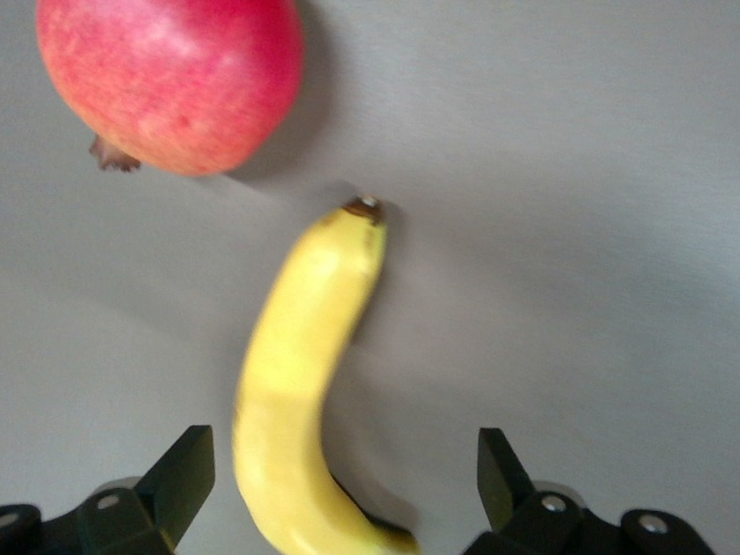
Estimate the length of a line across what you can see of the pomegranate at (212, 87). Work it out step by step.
Physical size ≈ 7.0 cm
Edge pixels: (56, 87), (298, 87)
Size in the image = 298 − 56 = 242 px
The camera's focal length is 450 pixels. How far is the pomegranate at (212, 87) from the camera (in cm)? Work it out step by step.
Distance from the camera = focal length × physical size ÷ size in the image = 450 × 7.0 ÷ 242 = 13.0 cm
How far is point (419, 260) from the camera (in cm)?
19.6
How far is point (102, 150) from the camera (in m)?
0.154
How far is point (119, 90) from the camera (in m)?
0.123
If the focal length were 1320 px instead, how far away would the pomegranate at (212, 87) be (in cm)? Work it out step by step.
Distance from the camera = focal length × physical size ÷ size in the image = 1320 × 7.0 ÷ 242 = 38.2 cm
